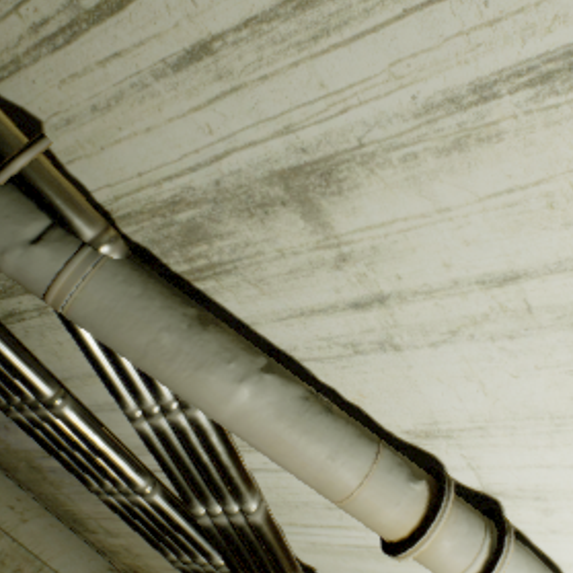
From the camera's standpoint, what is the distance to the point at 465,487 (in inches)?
85.4

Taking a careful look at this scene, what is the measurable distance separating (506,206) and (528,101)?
248 millimetres

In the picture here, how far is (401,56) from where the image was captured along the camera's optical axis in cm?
128

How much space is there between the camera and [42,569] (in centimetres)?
430

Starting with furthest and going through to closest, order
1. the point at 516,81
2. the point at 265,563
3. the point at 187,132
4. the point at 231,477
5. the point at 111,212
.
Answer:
the point at 265,563
the point at 231,477
the point at 111,212
the point at 187,132
the point at 516,81

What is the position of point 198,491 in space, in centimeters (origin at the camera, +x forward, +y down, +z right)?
(266, 82, -34)

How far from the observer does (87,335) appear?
2213 mm

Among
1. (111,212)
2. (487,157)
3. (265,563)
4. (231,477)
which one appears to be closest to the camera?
(487,157)

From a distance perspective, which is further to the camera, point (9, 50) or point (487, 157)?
point (9, 50)

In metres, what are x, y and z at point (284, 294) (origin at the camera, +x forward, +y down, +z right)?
(1.89, 0.02, 0.00)

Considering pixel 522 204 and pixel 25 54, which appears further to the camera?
pixel 25 54

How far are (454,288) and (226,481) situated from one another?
1313 mm

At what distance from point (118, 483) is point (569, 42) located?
2.64 metres

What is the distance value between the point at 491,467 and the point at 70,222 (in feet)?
4.77

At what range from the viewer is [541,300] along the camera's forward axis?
1525 mm

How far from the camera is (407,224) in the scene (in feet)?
5.06

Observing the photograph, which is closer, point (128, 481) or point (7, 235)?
point (7, 235)

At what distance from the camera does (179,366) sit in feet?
6.14

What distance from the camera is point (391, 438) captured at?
7.06 feet

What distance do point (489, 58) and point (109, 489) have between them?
8.68 feet

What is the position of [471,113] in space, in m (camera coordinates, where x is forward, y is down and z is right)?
(1.29, -0.35, 0.37)

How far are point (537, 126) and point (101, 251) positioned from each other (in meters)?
1.18

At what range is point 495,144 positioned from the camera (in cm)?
132
